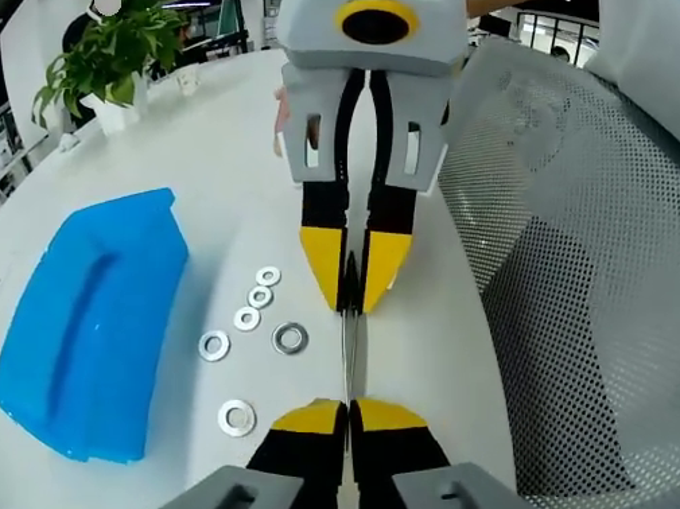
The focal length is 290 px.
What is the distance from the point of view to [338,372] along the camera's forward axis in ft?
0.44

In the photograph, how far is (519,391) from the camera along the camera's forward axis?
0.14 metres

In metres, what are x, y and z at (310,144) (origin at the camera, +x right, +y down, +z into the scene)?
(-0.015, -0.054, 0.132)

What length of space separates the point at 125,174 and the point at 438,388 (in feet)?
1.41

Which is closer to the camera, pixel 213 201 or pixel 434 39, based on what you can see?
pixel 434 39

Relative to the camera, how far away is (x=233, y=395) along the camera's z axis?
0.407 feet

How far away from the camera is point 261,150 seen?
0.30 meters

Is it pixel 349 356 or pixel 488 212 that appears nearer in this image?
pixel 349 356

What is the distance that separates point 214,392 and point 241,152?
264 mm

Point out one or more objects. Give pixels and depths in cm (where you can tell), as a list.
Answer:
- container (86,331)
- tweezers (348,353): 14.1 cm

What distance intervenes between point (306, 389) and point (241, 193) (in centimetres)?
18.3

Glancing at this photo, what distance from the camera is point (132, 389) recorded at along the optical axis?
10.4 cm

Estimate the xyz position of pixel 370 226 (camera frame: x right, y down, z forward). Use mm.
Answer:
(15, -13, 134)

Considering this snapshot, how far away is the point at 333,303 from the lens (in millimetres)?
148

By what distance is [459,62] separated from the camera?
0.10 m

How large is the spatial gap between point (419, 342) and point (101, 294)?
0.23 metres

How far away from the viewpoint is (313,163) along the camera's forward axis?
0.432 ft
